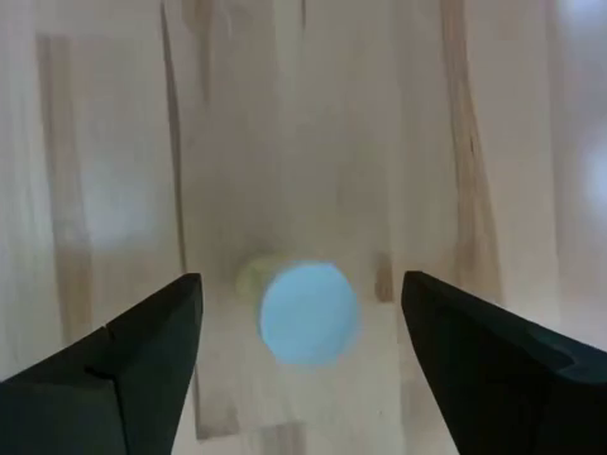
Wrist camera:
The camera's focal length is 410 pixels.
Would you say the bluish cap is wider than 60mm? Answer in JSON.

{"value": false}

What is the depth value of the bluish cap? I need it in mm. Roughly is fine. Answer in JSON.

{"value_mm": 104}

